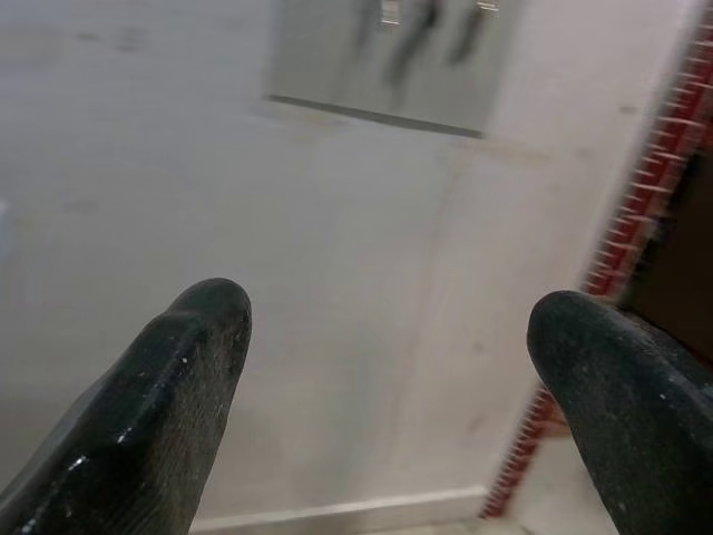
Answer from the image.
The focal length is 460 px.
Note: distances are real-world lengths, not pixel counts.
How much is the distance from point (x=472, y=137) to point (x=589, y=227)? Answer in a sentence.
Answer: That's roughly 32 cm.
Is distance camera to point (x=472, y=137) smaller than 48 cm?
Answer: no
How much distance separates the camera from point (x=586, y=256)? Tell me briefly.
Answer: Approximately 82 cm.
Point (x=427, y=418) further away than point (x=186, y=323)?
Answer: yes
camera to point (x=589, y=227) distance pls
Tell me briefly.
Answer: 80 cm from the camera.
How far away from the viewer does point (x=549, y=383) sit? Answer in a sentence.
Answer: I'd estimate 10 cm.
